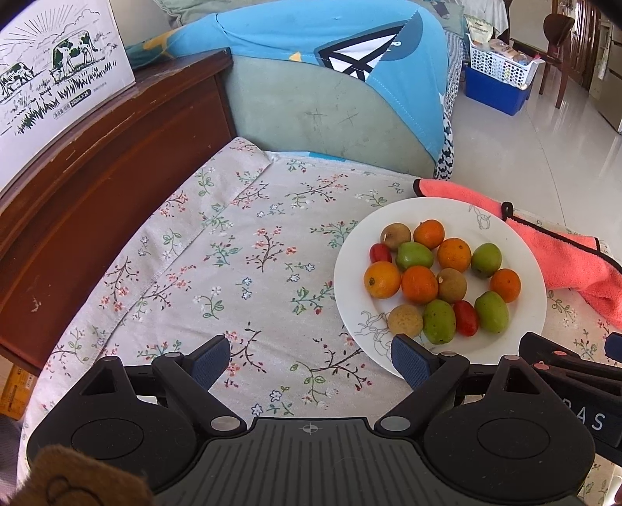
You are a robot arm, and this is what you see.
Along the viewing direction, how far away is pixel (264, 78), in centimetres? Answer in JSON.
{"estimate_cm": 35.1}
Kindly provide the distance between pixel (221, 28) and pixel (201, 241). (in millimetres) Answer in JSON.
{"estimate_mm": 319}
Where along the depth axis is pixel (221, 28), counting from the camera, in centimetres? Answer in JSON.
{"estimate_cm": 30.1}
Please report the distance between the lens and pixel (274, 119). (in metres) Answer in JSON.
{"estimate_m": 0.405}
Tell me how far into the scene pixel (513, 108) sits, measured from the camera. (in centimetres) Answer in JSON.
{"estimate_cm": 116.8}
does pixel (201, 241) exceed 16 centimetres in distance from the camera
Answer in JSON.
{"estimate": true}
